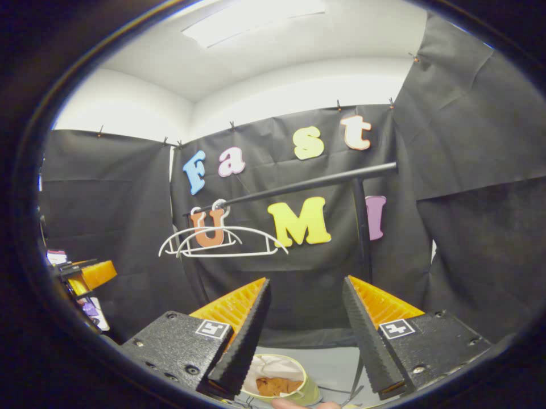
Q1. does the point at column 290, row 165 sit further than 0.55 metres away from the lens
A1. Yes.

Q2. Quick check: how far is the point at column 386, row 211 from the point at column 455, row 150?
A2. Approx. 0.586 metres.

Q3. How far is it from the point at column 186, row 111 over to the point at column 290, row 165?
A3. Approx. 1.790 metres.

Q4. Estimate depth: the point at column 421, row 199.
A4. Approx. 0.787 metres.

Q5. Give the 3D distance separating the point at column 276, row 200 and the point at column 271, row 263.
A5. Approx. 0.446 metres.

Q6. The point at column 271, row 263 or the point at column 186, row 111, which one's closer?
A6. The point at column 271, row 263.

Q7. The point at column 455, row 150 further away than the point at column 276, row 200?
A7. No.

